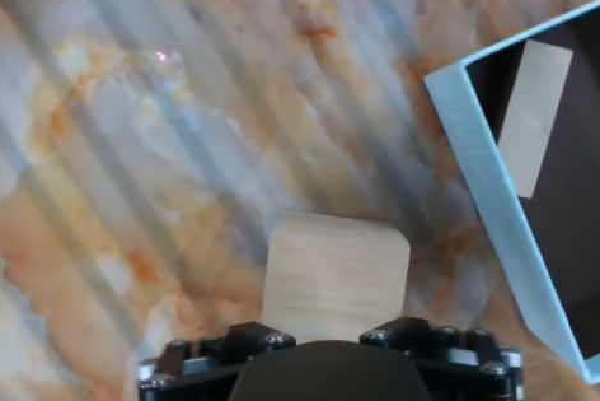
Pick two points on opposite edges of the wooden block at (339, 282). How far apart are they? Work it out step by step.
True size ≈ 5.9 cm
Edge pixels: (266, 273), (404, 291)
Apparent size = √((404 − 266)² + (291 − 273)²) = 139 px
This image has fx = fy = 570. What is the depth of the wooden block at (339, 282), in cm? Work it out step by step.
Depth = focal length × true size / apparent size = 570 × 5.9 / 139 = 24.2 cm
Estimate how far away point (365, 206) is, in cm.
30.1
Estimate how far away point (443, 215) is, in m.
0.30
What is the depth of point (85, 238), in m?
0.30
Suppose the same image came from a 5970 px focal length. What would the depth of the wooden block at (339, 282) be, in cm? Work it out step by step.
Depth = focal length × true size / apparent size = 5970 × 5.9 / 139 = 253.4 cm
